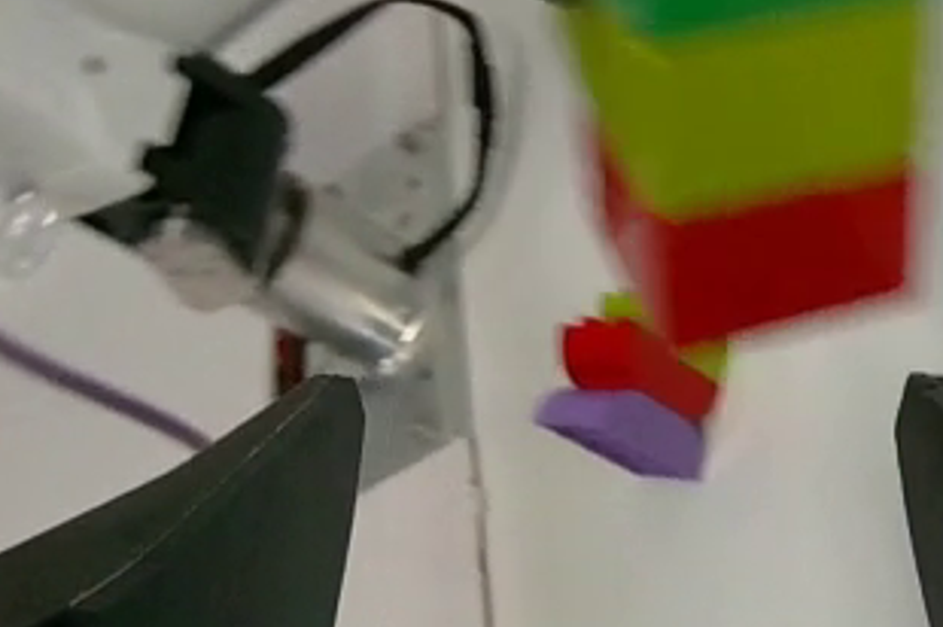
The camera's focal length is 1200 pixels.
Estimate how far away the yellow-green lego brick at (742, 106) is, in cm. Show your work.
Physical size ~ 3.5 cm
Edge pixels: (595, 108), (914, 105)
Size in the image = sqrt((914 - 595)**2 + (108 - 105)**2) = 319 px
Distance from the camera = focal length * physical size / size in the image = 1200 * 3.5 / 319 = 13.2 cm
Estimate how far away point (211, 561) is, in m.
0.098
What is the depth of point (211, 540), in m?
0.098
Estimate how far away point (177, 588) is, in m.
0.091
